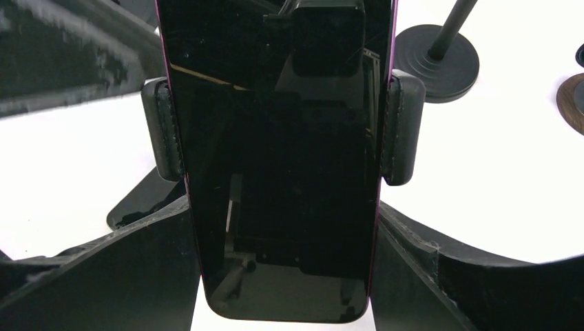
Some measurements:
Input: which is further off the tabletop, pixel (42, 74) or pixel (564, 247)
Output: Pixel (42, 74).
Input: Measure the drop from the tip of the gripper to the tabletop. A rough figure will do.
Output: ~16 centimetres.
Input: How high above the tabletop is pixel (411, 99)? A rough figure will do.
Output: ~24 centimetres.
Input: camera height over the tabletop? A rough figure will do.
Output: ~31 centimetres.
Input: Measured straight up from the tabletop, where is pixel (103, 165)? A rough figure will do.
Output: ~0 centimetres.
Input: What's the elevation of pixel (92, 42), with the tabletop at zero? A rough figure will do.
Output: ~24 centimetres.
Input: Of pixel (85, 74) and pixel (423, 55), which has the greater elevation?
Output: Pixel (85, 74).
